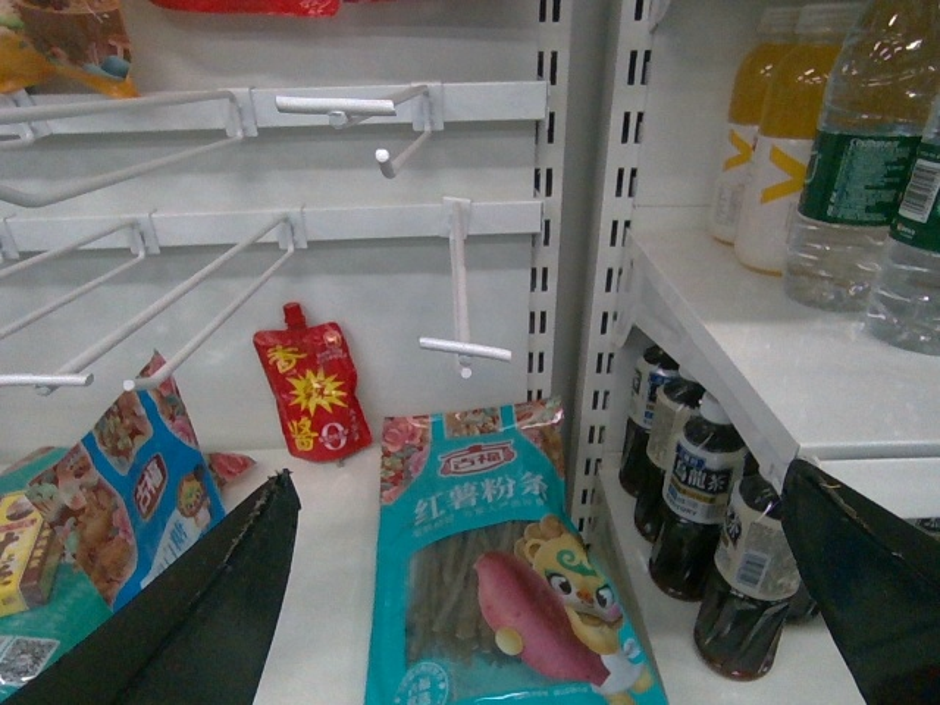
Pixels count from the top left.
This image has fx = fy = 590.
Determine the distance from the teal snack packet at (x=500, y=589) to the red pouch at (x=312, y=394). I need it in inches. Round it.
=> Roughly 12in.
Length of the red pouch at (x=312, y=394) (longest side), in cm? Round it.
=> 18cm.
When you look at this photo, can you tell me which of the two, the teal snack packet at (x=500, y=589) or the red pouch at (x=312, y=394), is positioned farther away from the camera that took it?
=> The red pouch is further away.
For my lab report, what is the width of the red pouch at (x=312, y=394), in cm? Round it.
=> Around 9cm, I'd say.
